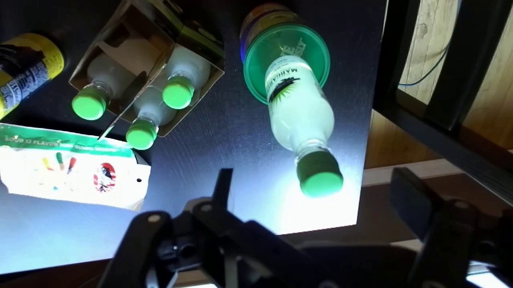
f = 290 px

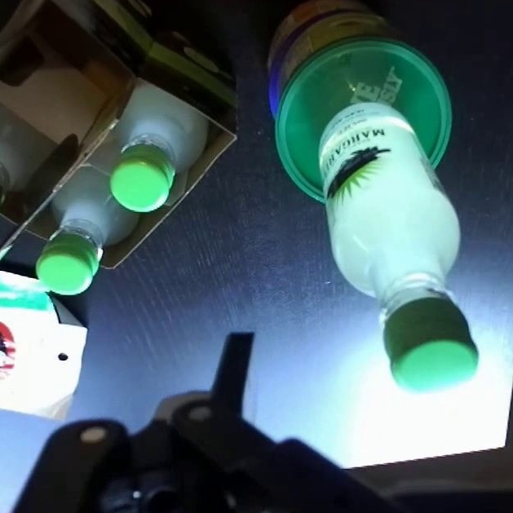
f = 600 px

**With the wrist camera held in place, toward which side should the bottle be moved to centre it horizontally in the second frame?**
right

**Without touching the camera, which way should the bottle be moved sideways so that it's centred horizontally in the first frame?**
right

